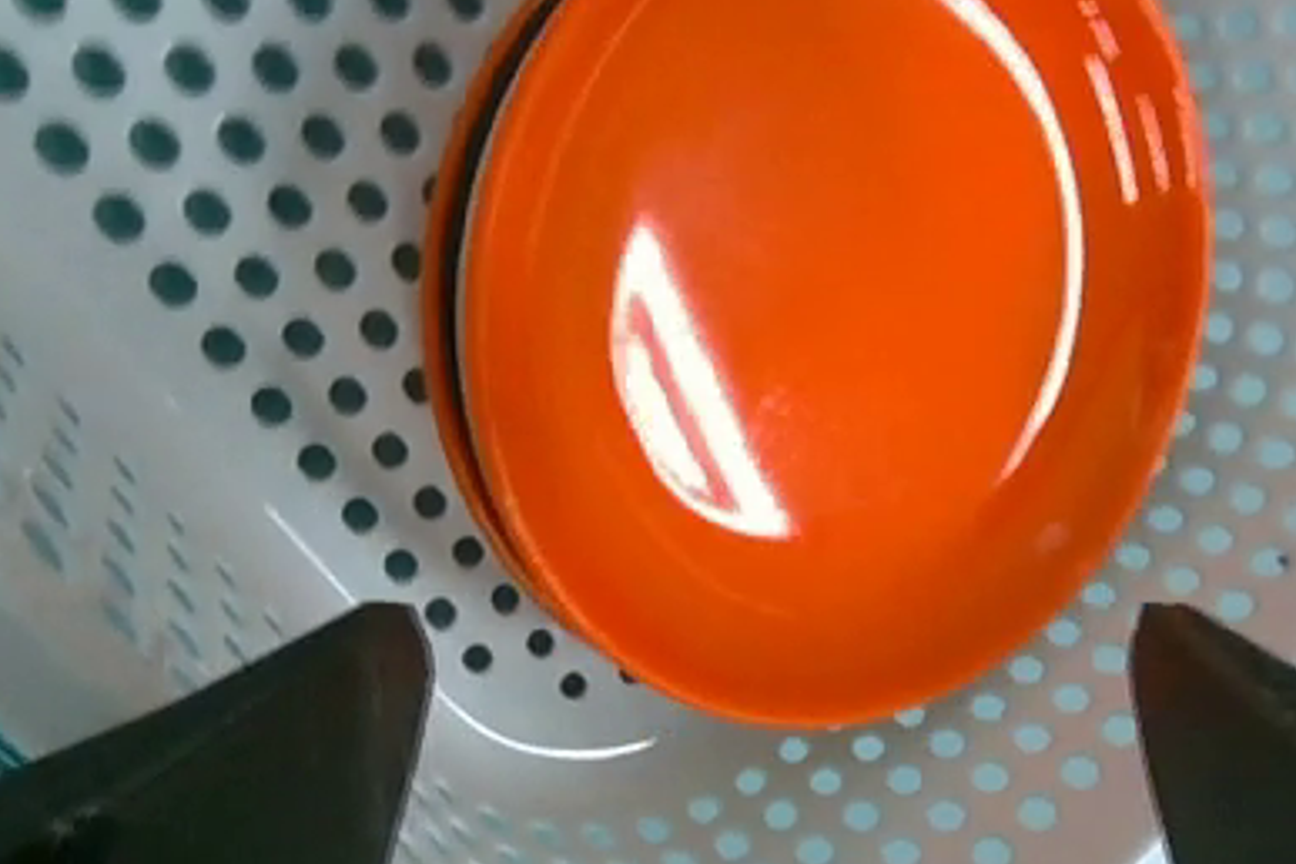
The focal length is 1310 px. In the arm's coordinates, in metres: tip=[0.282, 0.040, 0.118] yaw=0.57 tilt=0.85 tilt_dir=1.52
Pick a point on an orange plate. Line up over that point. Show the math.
Orange plate: pixel (832, 269)
Spot straight below the gripper: (554, 513)
Error right in the image ≈ 0.055 m
Error up in the image ≈ 0.035 m
Image right, in the arm's axes = (cos(yaw), sin(yaw)) = (cos(0.57), sin(0.57)) = (0.842, 0.540)
Image up, in the arm's axes = (-sin(yaw), cos(yaw)) = (-0.540, 0.842)
Move = error right × image right + error up × image up = 0.055 × (0.842, 0.540) + 0.035 × (-0.540, 0.842) = (0.027, 0.059) m
Target = tip + move = (0.282, 0.040) + (0.027, 0.059) = (0.309, 0.099) m
Length of the move = √(0.027² + 0.059²) = 0.065 m
Lined up before moving (within 0.02 m)? 0.065 ≥ 0.02, so no
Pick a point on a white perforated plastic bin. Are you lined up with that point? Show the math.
White perforated plastic bin: pixel (1076, 798)
Spot straight below the gripper: (554, 513)
Error right in the image ≈ 0.086 m
Error up in the image ≈ -0.060 m
Image right, in the arm's axes = (cos(yaw), sin(yaw)) = (cos(0.57), sin(0.57)) = (0.842, 0.540)
Image up, in the arm's axes = (-sin(yaw), cos(yaw)) = (-0.540, 0.842)
Move = error right × image right + error up × image up = 0.086 × (0.842, 0.540) + (-0.060) × (-0.540, 0.842) = (0.105, -0.004) m
Target = tip + move = (0.282, 0.040) + (0.105, -0.004) = (0.387, 0.036) m
Length of the move = √(0.105² + (-0.004)²) = 0.105 m
Lined up (within 0.02 m)? 0.105 ≥ 0.02, so no
